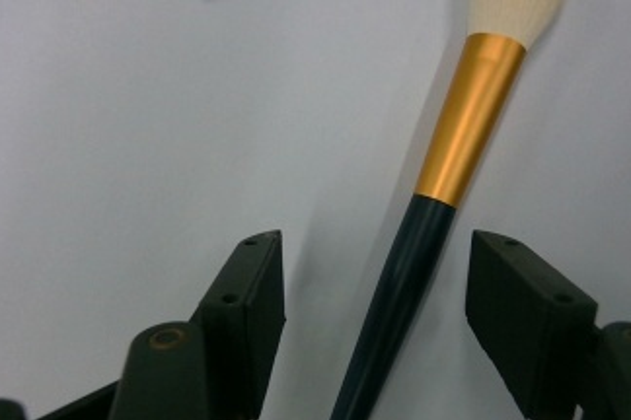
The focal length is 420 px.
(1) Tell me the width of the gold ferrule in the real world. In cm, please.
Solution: Edge to edge, the gold ferrule spans 1.5 cm.
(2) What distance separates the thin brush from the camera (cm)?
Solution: As far as I can tell, the thin brush is 11.4 cm from the camera.
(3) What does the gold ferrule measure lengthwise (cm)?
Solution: Measured end to end, the gold ferrule is approximately 4.7 cm.
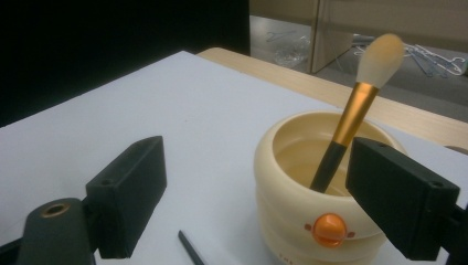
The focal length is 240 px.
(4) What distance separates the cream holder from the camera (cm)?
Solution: As far as I can tell, the cream holder is 15.2 cm from the camera.
